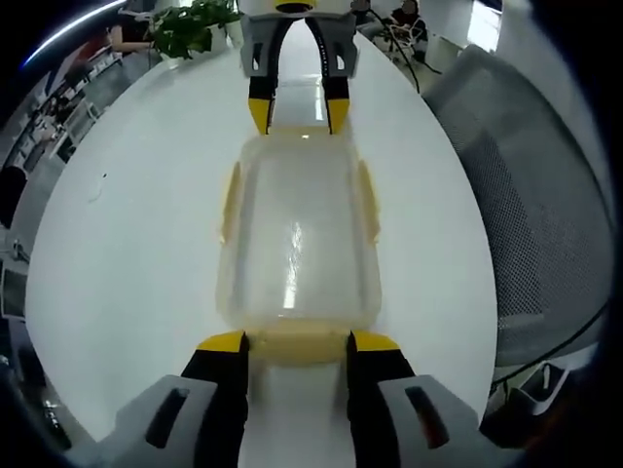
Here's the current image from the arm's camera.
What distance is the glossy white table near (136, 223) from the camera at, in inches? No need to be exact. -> around 7 inches
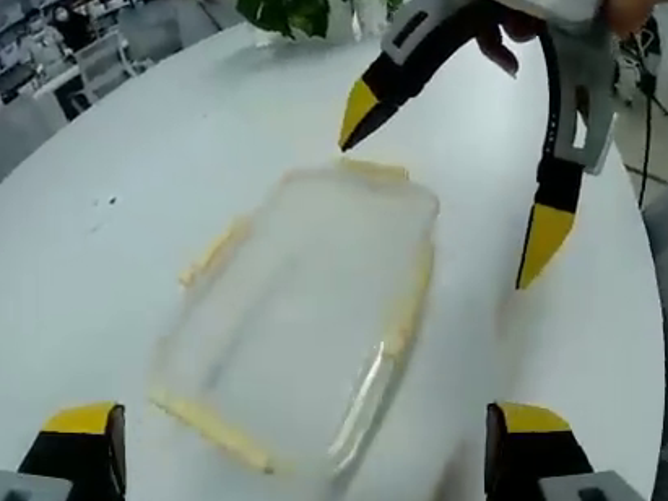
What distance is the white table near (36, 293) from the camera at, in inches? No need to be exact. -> around 11 inches
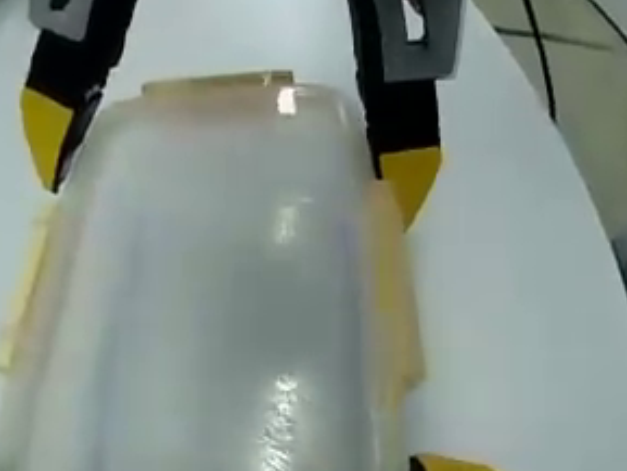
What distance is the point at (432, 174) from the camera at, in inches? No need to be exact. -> around 6 inches
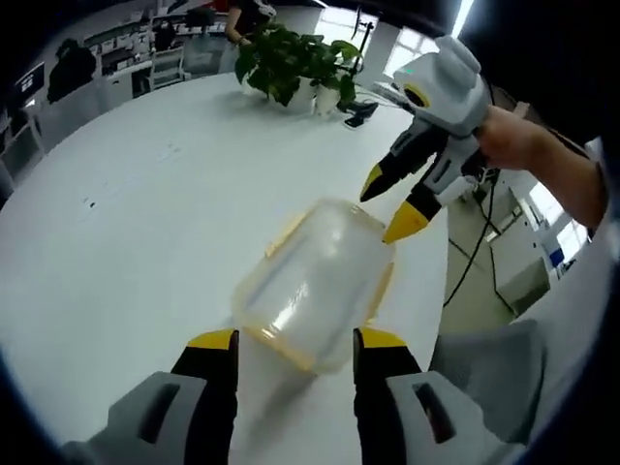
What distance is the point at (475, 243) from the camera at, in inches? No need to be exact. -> around 71 inches
